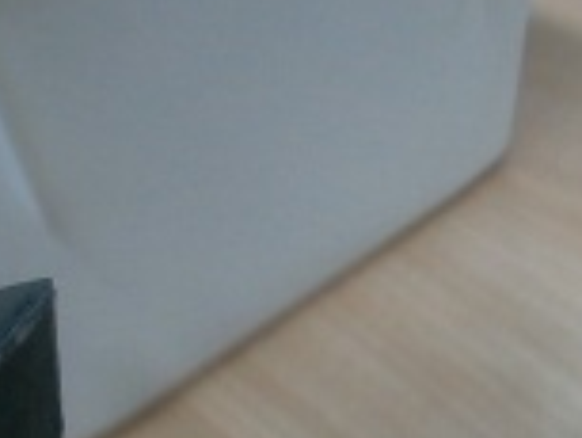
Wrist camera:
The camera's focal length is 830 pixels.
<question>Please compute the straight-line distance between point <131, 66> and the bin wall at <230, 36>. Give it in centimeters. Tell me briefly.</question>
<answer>Somewhere around 1.9 centimeters.</answer>
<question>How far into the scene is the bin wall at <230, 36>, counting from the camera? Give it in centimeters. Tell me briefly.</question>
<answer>Around 14.0 centimeters.</answer>
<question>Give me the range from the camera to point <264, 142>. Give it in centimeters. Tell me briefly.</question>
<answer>Estimated at 15.8 centimeters.</answer>
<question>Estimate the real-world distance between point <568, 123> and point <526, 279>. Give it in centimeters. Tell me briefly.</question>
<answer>~6.4 centimeters</answer>
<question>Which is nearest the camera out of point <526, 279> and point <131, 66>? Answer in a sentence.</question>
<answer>It looks like point <131, 66> is nearer.</answer>
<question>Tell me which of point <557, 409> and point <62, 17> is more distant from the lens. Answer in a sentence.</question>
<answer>Point <557, 409> lies farther out.</answer>
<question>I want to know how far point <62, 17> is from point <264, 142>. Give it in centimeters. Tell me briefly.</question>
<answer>Close to 4.9 centimeters.</answer>
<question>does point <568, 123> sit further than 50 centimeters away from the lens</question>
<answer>no</answer>
